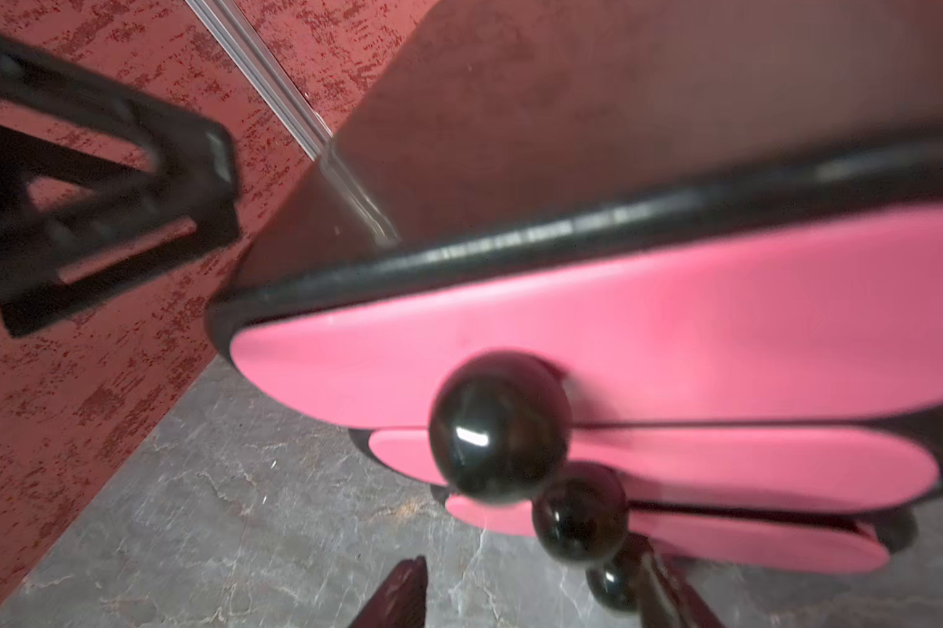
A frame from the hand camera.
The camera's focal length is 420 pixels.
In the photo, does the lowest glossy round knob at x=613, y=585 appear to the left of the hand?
No.
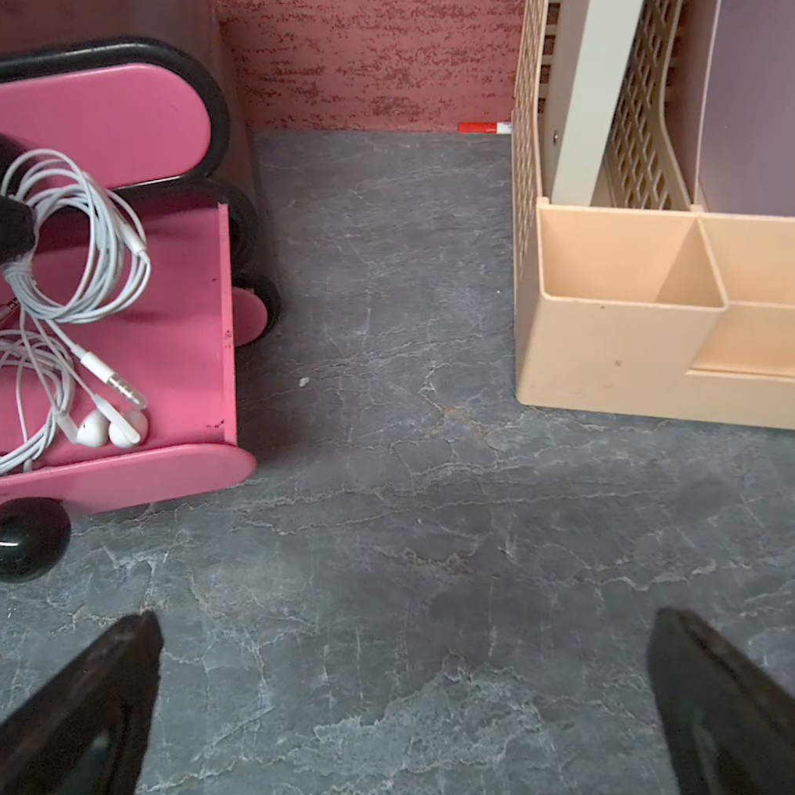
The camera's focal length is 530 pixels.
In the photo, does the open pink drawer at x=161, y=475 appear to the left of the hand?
Yes.
